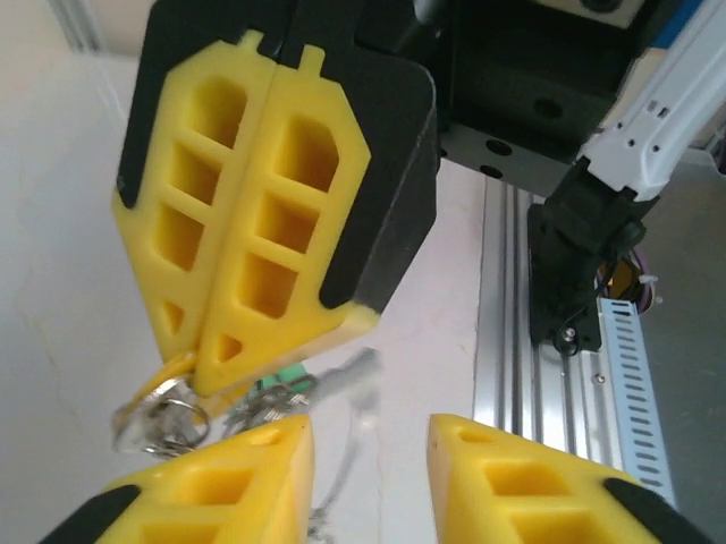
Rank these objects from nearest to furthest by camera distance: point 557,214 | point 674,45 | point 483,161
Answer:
point 483,161, point 674,45, point 557,214

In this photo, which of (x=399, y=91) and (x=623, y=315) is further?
(x=623, y=315)

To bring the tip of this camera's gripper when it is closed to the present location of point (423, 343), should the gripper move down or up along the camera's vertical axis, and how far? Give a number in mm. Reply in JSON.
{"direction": "down", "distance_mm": 38}

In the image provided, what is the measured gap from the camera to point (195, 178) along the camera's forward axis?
0.082 metres

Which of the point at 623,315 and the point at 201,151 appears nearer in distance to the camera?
the point at 201,151

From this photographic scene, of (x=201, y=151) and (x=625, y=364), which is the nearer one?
(x=201, y=151)

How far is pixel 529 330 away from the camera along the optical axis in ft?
1.529

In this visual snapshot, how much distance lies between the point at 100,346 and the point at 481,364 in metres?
0.372

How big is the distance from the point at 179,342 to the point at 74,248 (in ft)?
1.663

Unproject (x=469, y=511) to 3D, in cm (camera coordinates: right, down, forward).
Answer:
(1.5, 3.4, 6.3)

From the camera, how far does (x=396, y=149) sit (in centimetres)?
6.5

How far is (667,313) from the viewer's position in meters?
0.488

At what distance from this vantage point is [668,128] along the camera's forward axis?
344 mm

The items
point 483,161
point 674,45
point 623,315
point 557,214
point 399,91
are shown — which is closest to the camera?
point 399,91

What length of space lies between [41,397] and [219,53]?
0.444 metres

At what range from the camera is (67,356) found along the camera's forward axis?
0.420 meters

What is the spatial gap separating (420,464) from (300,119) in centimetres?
36.8

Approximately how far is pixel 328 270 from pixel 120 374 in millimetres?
417

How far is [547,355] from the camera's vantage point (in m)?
0.451

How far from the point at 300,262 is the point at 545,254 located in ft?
1.496

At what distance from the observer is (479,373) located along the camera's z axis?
0.435 meters

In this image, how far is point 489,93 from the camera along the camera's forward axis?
0.291ft

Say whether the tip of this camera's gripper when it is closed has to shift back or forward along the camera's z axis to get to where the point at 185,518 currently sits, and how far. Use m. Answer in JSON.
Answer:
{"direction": "back", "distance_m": 0.034}

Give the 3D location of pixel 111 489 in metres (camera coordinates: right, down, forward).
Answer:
(-0.037, 0.032, 0.064)

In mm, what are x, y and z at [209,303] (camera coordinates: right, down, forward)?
(-28, 6, 80)

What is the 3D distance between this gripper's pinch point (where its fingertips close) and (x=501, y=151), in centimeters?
7.0

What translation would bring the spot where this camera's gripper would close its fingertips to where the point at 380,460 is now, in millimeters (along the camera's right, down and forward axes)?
(13, 127, 286)
